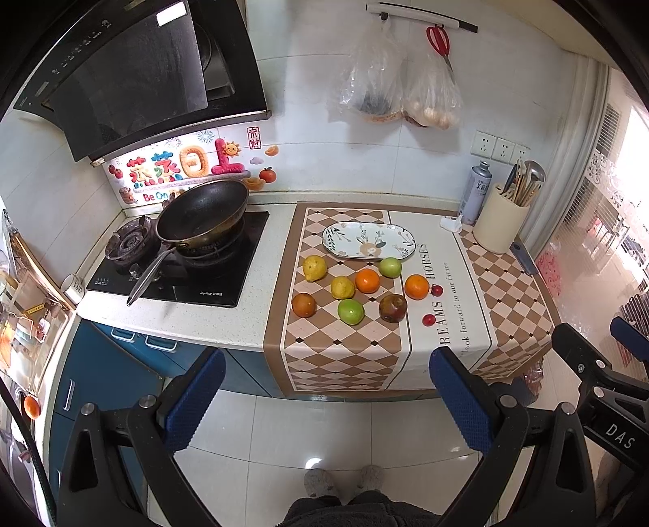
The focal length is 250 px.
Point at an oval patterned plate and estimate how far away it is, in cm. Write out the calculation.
Pixel: (343, 238)
Edges: (322, 238), (414, 244)
Size in pixels = sqrt((414 - 322)^2 + (244 - 238)^2) = 92 px
Actual size ≈ 27.6 cm
Depth = focal length * actual size / size in pixels = 250 * 27.6 / 92 = 75.0 cm
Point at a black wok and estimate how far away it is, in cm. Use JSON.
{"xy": [203, 213], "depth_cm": 73.9}
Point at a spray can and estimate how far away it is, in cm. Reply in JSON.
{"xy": [481, 176], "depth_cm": 66.1}
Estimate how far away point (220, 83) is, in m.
0.475
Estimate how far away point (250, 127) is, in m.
0.667
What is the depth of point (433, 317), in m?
0.541
